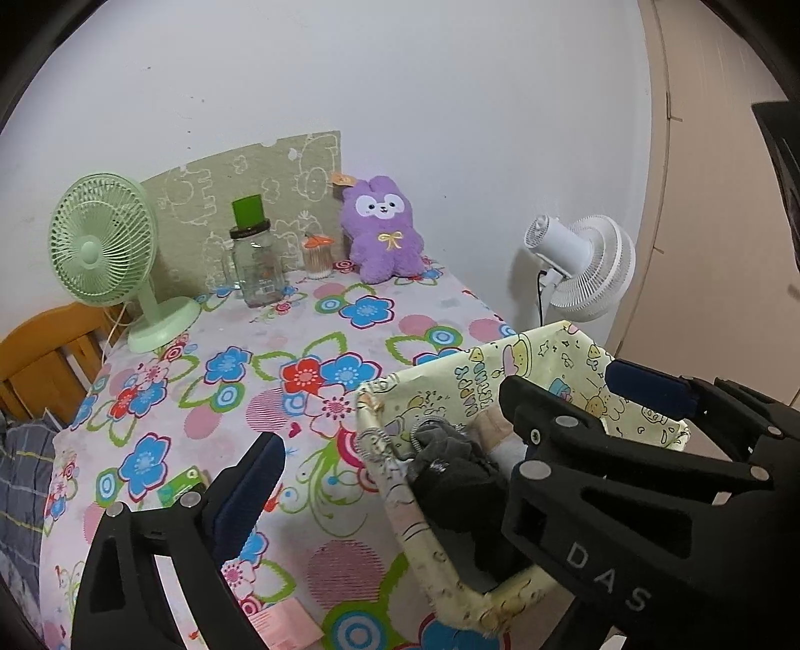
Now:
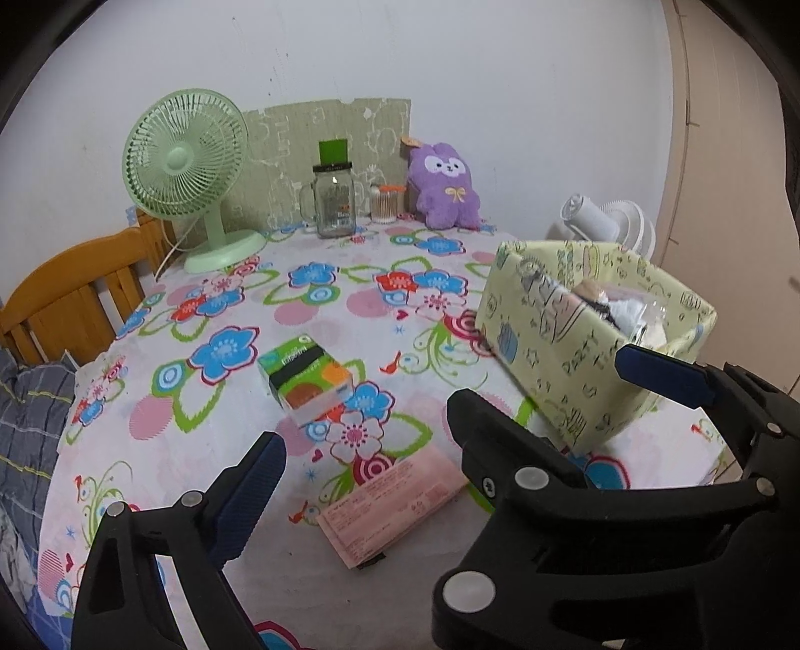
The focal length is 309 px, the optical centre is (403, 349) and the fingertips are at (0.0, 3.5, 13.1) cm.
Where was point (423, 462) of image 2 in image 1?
[280, 615]
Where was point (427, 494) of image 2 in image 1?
[278, 645]
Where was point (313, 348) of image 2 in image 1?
[196, 487]
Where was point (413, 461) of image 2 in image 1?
[273, 612]
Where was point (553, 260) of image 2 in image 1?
[448, 383]
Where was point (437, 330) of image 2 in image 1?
[326, 454]
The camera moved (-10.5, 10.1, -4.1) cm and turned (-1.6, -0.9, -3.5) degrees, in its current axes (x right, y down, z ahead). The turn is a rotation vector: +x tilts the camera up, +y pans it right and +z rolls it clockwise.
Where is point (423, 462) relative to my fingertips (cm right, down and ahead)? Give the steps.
Match in image 1: (280, 615)
Lens distortion: too large to triangulate
Estimated depth ≈ 18.5 cm
Right of the camera ≈ 1.3 cm
Down from the camera ≈ 7.1 cm
From the fingertips = (right, down, depth) − fingertips = (1.3, 7.1, 18.5) − (0.0, 3.5, 13.1) = (1.3, 3.6, 5.4) cm
If I closed now, would that point be between the fingertips? no
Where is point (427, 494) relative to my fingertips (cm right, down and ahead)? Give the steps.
Match in image 1: (278, 645)
Lens distortion: too large to triangulate
Estimated depth ≈ 16.5 cm
Right of the camera ≈ 1.4 cm
Down from the camera ≈ 8.4 cm
From the fingertips = (right, down, depth) − fingertips = (1.4, 8.4, 16.5) − (0.0, 3.5, 13.1) = (1.4, 4.9, 3.4) cm
If I closed now, would that point be between the fingertips? no
